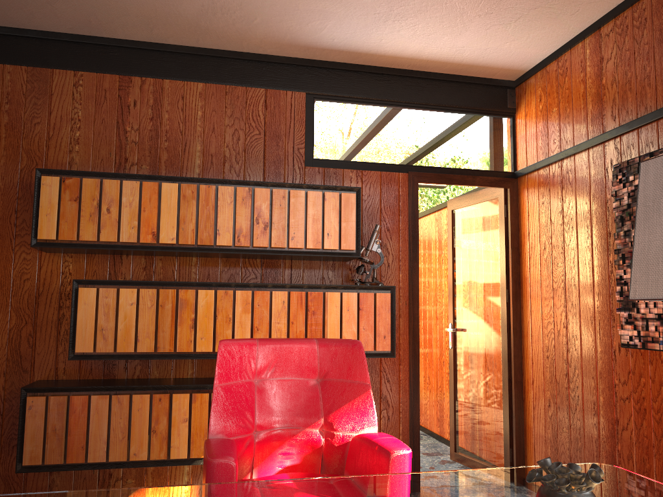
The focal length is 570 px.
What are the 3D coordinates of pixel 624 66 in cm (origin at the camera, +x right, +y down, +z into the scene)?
(143, -88, 280)

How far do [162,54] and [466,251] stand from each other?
240 centimetres

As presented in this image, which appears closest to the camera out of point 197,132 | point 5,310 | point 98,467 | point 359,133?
point 98,467

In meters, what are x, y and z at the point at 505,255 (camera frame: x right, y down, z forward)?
(1.13, 0.04, 3.72)

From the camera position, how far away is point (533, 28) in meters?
3.07

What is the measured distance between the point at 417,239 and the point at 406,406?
100 cm

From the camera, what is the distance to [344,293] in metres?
3.07

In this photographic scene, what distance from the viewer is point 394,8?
289cm

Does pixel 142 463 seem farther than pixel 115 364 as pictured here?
No

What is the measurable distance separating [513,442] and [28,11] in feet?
12.0

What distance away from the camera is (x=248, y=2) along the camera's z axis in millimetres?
2839

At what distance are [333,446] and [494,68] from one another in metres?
2.57

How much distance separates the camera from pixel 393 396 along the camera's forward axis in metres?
3.39

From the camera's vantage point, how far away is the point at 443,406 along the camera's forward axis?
4.73 metres

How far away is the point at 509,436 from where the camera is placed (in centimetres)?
360

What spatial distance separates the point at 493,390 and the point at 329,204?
1.73m

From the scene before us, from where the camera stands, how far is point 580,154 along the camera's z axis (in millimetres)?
3101

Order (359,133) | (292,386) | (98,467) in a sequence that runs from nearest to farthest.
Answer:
(292,386) → (98,467) → (359,133)

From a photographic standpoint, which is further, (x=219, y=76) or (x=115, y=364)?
(x=219, y=76)

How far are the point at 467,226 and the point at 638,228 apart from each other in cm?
303

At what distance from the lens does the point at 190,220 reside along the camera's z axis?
2.93m

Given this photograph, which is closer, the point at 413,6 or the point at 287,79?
the point at 413,6

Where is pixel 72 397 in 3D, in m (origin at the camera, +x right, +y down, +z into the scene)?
(-1.23, 0.71, 2.73)
